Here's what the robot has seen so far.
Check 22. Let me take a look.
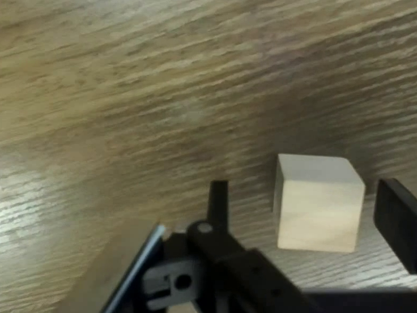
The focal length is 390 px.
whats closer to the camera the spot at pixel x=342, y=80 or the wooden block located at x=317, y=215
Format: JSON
{"answer": "wooden block located at x=317, y=215"}
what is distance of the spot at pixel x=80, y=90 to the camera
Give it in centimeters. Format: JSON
{"answer_cm": 17.6}
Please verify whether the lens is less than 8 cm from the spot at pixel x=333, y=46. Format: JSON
{"answer": false}
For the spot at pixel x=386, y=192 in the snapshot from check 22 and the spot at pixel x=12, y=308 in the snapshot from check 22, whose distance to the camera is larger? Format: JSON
{"answer": "spot at pixel x=12, y=308 in the snapshot from check 22"}
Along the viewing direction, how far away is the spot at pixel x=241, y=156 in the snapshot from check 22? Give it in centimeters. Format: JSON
{"answer_cm": 17.5}
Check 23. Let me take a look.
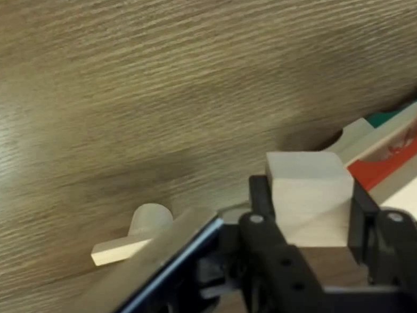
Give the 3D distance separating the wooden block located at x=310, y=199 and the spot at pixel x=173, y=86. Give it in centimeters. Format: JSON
{"answer_cm": 13.8}
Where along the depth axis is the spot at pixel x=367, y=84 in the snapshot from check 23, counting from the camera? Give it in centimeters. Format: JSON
{"answer_cm": 24.8}
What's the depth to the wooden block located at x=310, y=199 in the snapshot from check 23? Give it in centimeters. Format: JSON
{"answer_cm": 14.2}
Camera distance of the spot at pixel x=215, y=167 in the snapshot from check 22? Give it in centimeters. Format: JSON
{"answer_cm": 17.8}
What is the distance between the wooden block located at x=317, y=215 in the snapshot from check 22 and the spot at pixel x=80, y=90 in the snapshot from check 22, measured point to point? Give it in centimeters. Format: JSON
{"answer_cm": 11.4}
